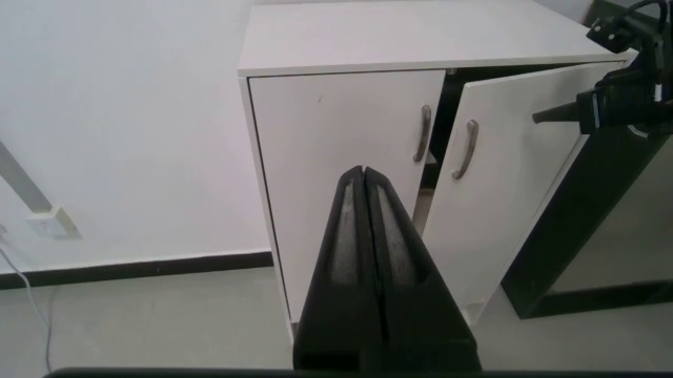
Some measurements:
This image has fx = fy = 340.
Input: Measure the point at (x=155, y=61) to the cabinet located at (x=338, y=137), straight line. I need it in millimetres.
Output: 458 mm
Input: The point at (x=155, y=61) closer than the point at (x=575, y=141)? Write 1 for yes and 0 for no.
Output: 0
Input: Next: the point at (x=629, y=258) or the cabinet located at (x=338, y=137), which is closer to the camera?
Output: the cabinet located at (x=338, y=137)
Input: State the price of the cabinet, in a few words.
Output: Can't tell from the photo.
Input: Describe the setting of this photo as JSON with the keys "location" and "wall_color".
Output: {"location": "indoors", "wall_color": "white"}
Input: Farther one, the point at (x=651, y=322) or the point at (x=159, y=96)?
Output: the point at (x=651, y=322)
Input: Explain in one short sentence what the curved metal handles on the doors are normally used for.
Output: They are used for pulling the doors open and pushing them closed.
